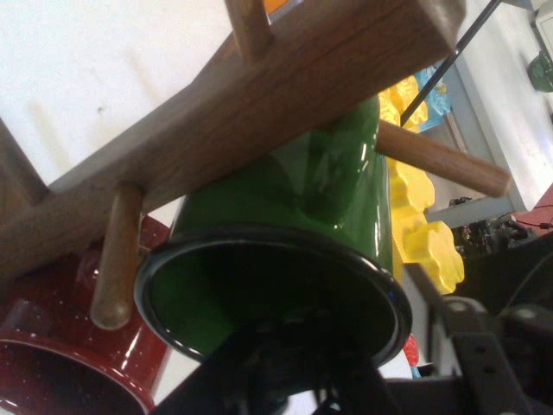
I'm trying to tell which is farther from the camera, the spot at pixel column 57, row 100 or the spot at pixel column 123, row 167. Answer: The spot at pixel column 57, row 100.
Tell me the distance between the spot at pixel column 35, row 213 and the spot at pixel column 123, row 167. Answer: 6.4cm.
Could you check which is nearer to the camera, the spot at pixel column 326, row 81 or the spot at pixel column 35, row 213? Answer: The spot at pixel column 326, row 81.
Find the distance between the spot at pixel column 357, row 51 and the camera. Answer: 11.7cm.
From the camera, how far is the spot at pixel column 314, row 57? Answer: 12.1cm.
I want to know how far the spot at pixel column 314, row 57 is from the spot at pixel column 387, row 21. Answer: 1.8cm.
